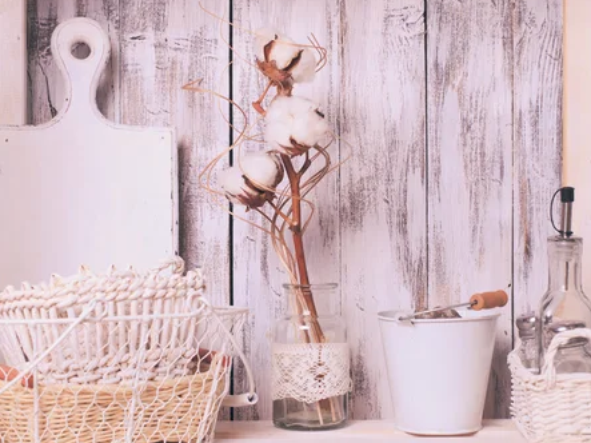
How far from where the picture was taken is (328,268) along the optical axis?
1.24m

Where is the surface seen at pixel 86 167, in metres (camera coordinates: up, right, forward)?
(0.07, -0.28, 1.20)

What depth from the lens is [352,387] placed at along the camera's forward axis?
1236mm

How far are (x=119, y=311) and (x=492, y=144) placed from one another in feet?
1.98

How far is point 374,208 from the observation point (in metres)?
1.24

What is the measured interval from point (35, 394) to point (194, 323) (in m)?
0.18

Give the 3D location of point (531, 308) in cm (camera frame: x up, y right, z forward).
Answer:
(-12, 33, 124)

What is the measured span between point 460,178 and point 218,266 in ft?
1.18

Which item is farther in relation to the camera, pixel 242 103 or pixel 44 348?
pixel 242 103

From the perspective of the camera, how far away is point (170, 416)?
0.96m

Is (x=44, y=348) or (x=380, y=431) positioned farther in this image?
(x=380, y=431)

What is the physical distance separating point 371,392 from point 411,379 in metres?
0.20

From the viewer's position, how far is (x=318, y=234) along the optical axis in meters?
1.24

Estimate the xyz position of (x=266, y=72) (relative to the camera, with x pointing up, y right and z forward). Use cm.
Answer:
(18, -4, 110)

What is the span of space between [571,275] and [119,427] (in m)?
0.55

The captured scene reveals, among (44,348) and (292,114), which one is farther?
(292,114)

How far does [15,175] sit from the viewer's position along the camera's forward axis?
1.18 meters

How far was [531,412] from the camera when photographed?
99 centimetres

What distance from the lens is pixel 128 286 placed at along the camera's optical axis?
0.91 meters

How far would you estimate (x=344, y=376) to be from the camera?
3.62ft

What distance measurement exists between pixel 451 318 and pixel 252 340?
311 mm
